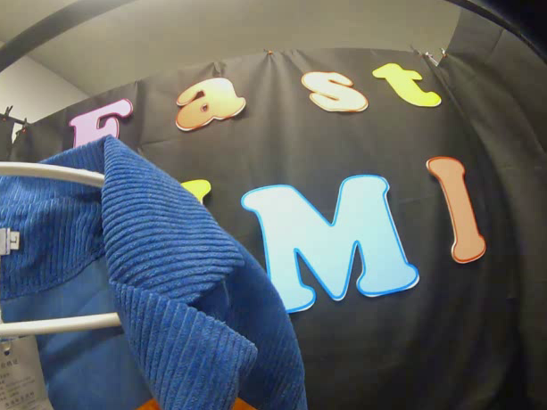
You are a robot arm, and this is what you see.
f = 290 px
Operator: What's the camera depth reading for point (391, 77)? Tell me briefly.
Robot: That's 860 millimeters.
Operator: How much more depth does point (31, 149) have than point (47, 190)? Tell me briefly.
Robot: 707 millimeters behind.
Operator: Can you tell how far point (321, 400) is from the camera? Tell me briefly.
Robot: 453 millimeters.
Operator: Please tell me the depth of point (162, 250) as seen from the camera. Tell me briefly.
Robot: 94 millimeters from the camera.
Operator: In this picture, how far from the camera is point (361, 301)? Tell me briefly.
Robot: Its depth is about 541 millimeters.
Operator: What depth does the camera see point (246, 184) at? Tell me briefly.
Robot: Estimated at 687 millimeters.
